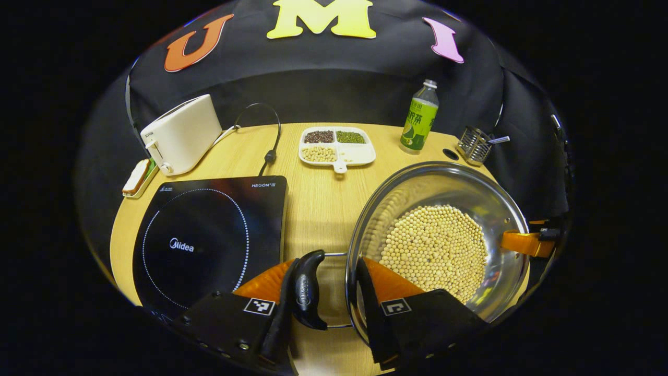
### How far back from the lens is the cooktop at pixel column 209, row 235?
15.2cm

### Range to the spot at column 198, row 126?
28.9cm

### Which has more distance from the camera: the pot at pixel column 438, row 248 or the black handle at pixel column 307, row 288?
The pot

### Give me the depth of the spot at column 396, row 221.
19.9cm

